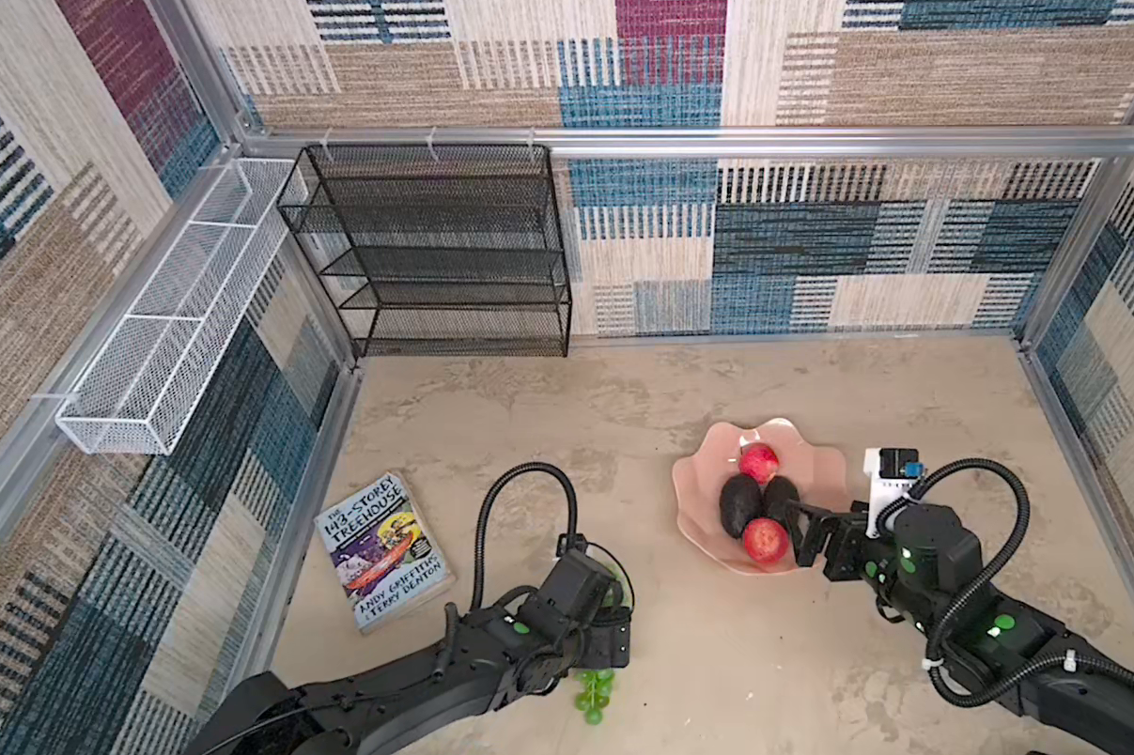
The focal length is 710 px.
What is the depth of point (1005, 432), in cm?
111.0
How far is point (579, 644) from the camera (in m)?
0.754
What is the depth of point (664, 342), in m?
1.272
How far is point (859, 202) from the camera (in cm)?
107.9
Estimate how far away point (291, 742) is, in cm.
46.6
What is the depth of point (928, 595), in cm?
62.5
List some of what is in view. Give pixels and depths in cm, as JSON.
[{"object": "black wire shelf rack", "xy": [425, 251], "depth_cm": 112.9}, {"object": "white wire mesh basket", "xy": [139, 391], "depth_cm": 71.8}]
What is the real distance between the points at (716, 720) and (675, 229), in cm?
70.4
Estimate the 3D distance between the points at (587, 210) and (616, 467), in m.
0.390
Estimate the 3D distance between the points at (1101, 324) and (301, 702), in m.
1.140
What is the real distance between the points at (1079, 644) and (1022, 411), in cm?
64.4
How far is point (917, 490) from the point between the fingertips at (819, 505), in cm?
14.6
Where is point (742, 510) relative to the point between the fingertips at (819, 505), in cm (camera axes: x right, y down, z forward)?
-7.4, 2.4, 13.5
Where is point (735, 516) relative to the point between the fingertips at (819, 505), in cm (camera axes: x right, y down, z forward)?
-8.3, 3.3, 14.1
